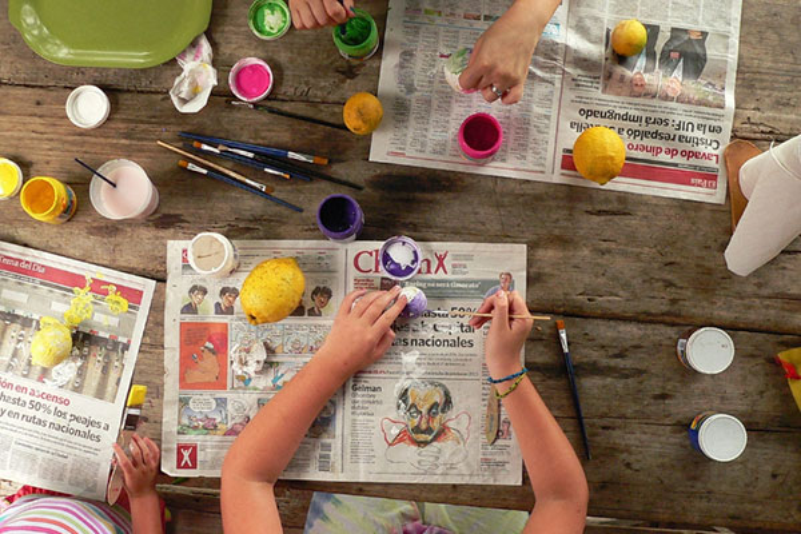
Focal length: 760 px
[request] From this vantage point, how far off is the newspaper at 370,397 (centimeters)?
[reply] 108.8 centimeters.
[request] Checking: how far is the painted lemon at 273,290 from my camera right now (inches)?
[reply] 40.0 inches.
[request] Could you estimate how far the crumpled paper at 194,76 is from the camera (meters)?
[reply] 1.116 meters.
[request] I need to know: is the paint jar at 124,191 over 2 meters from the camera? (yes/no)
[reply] No.
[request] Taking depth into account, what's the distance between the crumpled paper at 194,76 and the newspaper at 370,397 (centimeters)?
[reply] 53.5 centimeters.
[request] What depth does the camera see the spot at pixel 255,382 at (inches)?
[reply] 43.0 inches.
